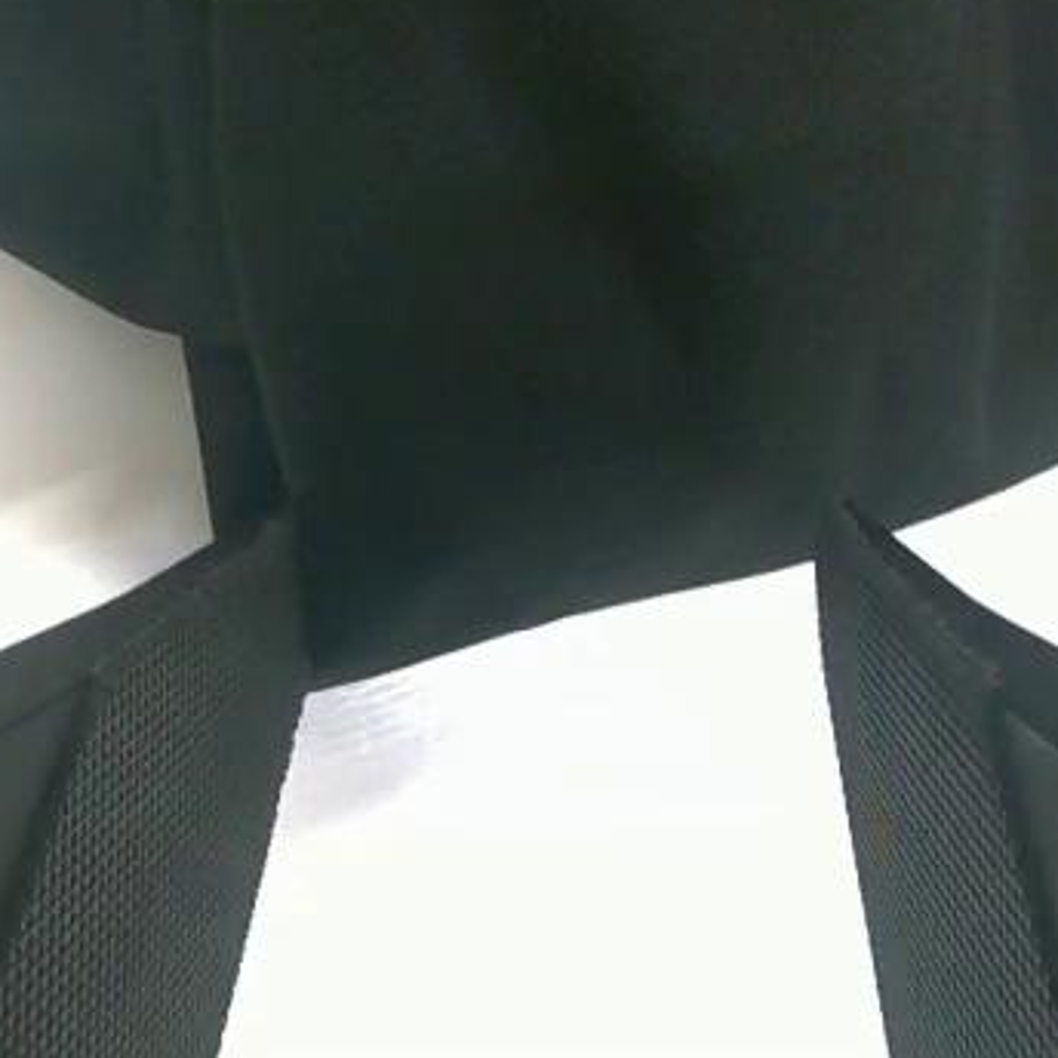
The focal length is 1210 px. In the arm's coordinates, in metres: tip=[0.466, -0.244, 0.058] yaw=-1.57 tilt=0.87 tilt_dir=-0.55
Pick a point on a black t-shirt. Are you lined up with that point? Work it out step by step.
Black t-shirt: at (662, 96)
Where the gripper would land if it went straight down: (547, 510)
Gap right in the image ≈ 0.009 m
Gap up in the image ≈ 0.050 m
Image right, in the arm's axes = (cos(yaw), sin(yaw)) = (cos(-1.57), sin(-1.57)) = (0.001, -1.000)
Image up, in the arm's axes = (-sin(yaw), cos(yaw)) = (1.000, 0.001)
Move = gap right × image right + gap up × image up = 0.009 × (0.001, -1.000) + 0.050 × (1.000, 0.001) = (0.050, -0.009) m
Goal = tip + move = (0.466, -0.244) + (0.050, -0.009) = (0.516, -0.253) m
Distance to move = √(0.050² + (-0.009)²) = 0.051 m
Lined up (within 0.02 m)? 0.051 ≥ 0.02, so no
